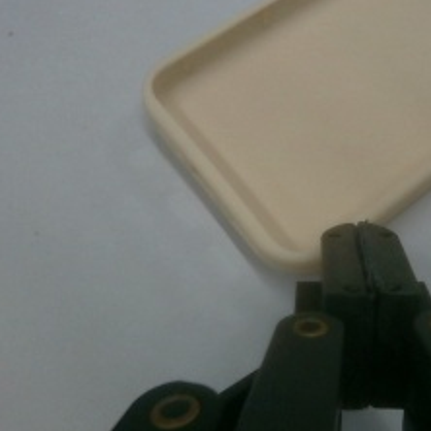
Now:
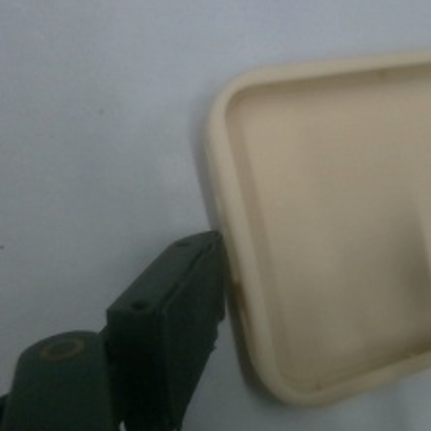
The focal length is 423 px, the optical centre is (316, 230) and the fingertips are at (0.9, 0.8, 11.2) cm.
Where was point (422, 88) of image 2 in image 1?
[307, 19]
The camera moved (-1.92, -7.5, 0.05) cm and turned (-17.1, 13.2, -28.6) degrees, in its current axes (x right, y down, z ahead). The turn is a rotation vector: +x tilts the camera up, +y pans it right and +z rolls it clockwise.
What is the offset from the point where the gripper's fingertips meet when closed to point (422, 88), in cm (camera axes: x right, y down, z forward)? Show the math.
Match in image 1: (307, 19)
Lens distortion: small
With the camera's turn undone = (307, 19) rotated by (17.1, -13.2, 28.6) degrees = (362, -166)
Parallax in y = -166 − 88 = -254 px
Pixels from centre = -166 − 230 = -396 px
Depth = (focal length × move down − pixels from centre × move ahead) ÷ parallax = (423 × (-7.5) − (-396) × 0.05) ÷ (-254) = (-3172.5 − (-19.8)) ÷ (-254) = -3152.7 ÷ (-254) = 12.4 cm
Right of the camera = (x − centre x) × depth ÷ focal length = (422 − 316) × 12.4 ÷ 423 = 3.1 cm
Down from the camera = (y − centre y) × depth ÷ focal length = (88 − 230) × 12.4 ÷ 423 = -4.2 cm
Offset = (right, down, depth) − fingertips = (3.1, -4.2, 12.4) − (0.9, 0.8, 11.2) = (2.2, -5.0, 1.2) cm
Between the fingers? no
